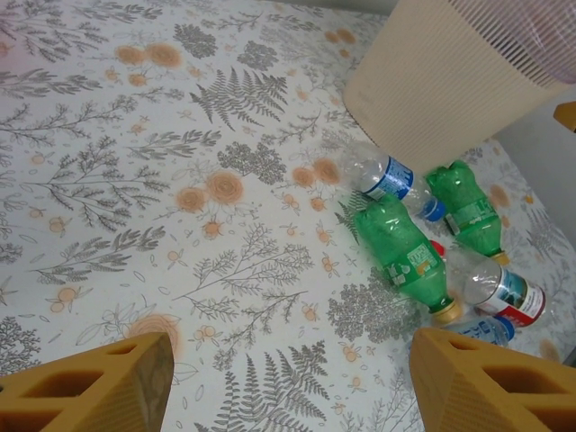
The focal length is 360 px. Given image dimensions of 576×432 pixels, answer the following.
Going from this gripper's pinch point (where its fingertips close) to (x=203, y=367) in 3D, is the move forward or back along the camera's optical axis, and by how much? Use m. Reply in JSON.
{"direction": "forward", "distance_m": 0.208}

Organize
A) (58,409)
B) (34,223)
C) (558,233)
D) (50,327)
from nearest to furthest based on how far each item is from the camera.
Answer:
1. (58,409)
2. (50,327)
3. (34,223)
4. (558,233)

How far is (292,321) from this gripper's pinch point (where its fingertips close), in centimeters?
27.1

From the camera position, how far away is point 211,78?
454 millimetres

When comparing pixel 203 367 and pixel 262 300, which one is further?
pixel 262 300

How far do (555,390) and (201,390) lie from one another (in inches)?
11.10

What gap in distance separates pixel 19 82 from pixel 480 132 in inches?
20.52

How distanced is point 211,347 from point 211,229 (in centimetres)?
11.4

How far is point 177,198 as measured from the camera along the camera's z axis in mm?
361

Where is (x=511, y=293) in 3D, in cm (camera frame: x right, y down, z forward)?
(27.4, 9.4, 42.3)

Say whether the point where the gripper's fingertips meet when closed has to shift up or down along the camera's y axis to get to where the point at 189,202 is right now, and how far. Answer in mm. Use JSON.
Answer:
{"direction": "up", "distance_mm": 49}

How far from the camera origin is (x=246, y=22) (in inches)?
21.15

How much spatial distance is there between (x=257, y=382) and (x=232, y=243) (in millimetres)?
133

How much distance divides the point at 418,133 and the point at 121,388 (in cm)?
47.8

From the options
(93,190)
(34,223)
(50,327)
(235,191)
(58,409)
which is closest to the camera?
(58,409)

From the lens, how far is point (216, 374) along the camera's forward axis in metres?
0.303

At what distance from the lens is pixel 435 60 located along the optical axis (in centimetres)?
40.4

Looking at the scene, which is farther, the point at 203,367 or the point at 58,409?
the point at 203,367

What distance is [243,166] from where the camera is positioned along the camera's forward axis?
0.414m

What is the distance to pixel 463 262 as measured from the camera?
0.445 m

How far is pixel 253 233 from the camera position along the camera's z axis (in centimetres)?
38.0

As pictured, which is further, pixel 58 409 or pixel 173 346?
pixel 173 346

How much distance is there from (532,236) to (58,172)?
71.3cm

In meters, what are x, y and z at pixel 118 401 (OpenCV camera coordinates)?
(-0.032, 0.036, 0.067)

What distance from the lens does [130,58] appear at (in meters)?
0.413

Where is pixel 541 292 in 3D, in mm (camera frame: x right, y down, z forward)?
(319, 94, 435)

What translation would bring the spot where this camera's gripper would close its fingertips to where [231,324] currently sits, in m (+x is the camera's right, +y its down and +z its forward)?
(-0.050, 0.065, 0.235)
